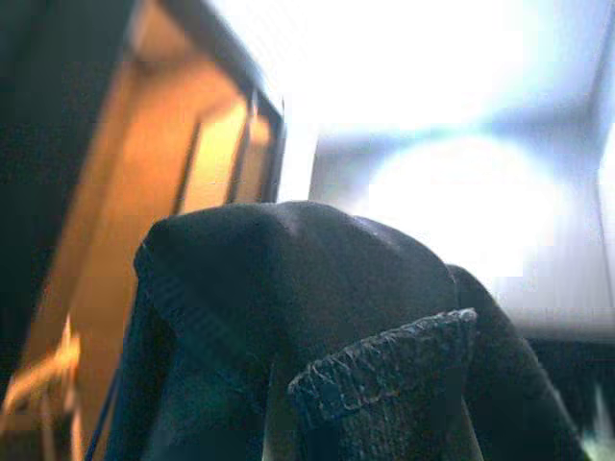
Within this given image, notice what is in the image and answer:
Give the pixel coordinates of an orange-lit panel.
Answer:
(145, 220)

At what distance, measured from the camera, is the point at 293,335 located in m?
0.077

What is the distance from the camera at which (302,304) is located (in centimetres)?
8.0

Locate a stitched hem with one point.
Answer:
(384, 369)
